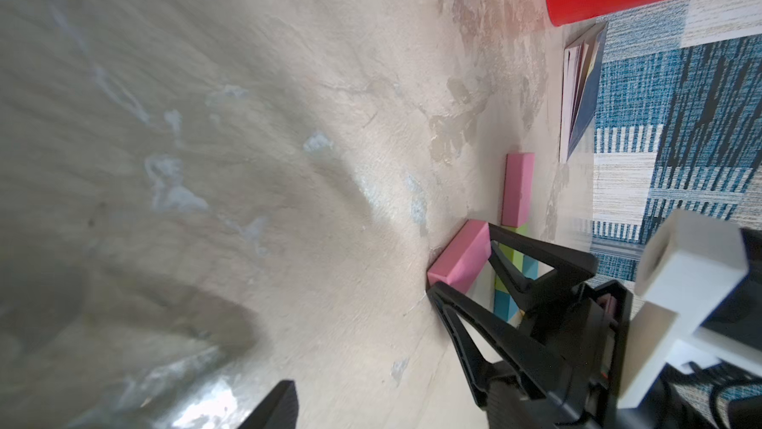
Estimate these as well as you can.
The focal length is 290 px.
The lateral move that lines the hand up with the pink rectangular block @ (461, 260) is 4.1 centimeters right.
Only counting the approach direction, the pink rectangular block @ (461, 260) is forward of the fingertip plane by 9.0 centimeters.
